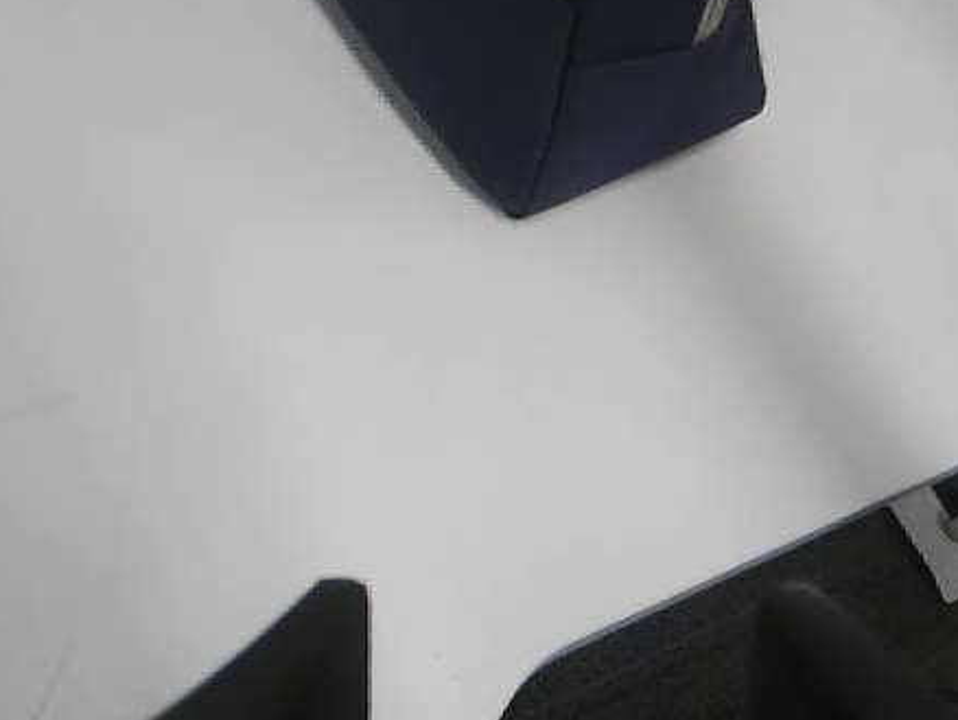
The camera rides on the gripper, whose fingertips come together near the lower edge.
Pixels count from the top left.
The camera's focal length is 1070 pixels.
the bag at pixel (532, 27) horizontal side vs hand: Left
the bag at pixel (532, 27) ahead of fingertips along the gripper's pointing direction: 0.30 metres
